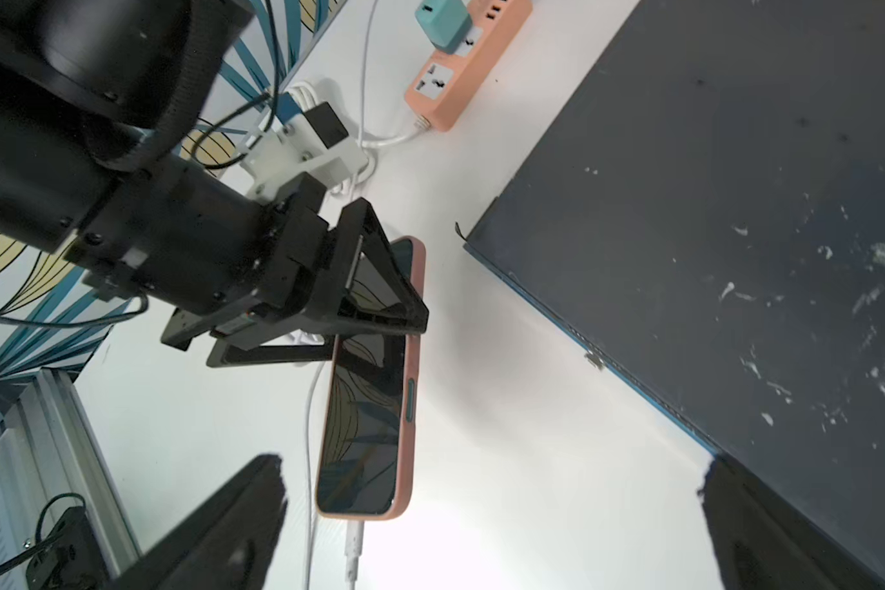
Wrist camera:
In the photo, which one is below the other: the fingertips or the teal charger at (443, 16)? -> The fingertips
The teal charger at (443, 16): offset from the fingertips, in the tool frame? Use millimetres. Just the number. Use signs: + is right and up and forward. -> (-48, 73, 378)
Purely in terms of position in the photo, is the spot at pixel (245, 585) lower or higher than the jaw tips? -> Lower
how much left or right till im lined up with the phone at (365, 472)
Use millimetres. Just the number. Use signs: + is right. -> -66
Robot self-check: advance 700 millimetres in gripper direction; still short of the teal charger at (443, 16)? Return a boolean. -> False
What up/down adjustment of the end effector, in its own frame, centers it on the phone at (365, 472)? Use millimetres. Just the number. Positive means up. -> -117
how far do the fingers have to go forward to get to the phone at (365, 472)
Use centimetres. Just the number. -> 8.6
